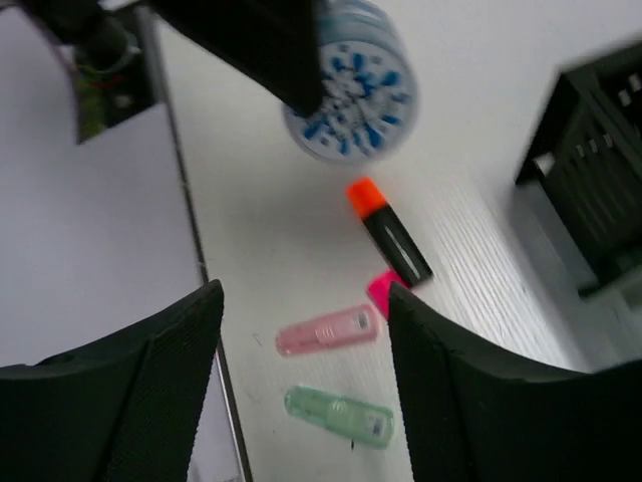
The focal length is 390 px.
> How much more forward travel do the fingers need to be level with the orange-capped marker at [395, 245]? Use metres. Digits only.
0.121
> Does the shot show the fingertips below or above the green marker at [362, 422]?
Above.
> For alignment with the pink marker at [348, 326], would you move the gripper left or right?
right
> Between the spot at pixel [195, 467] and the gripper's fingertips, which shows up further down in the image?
The spot at pixel [195, 467].
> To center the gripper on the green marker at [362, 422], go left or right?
right
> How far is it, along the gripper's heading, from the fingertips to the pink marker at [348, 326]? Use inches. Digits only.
2.5
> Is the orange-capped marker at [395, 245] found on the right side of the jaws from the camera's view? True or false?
True.
